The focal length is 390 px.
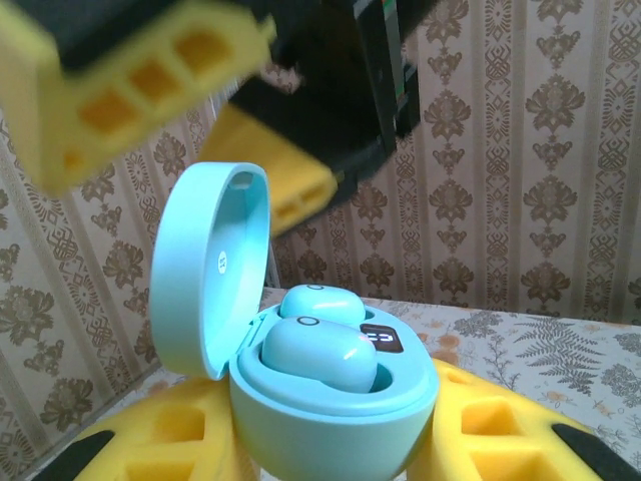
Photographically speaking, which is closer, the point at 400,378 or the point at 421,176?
the point at 400,378

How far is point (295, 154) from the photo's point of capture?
0.447ft

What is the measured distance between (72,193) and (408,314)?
1.688 ft

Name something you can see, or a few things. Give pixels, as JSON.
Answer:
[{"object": "small dark display panel", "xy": [382, 341]}]

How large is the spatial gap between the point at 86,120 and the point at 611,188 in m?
0.629

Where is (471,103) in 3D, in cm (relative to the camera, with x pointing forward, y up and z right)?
(56.5, 20.0, 21.5)

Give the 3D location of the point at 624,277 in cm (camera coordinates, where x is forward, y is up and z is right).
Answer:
(55.8, -5.2, 43.4)

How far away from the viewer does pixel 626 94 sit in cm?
48.3

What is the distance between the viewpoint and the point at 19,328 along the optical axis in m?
0.462

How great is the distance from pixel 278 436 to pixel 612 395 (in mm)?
502

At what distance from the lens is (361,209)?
0.712 meters

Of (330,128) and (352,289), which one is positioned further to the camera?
(352,289)

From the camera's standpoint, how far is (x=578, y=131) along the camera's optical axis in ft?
1.701

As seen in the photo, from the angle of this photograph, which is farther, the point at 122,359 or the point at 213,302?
the point at 122,359

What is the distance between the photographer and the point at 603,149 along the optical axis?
0.513 metres

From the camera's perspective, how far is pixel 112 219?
0.562m

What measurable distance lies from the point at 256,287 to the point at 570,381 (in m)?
0.485

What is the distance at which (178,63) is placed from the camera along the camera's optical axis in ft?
0.240
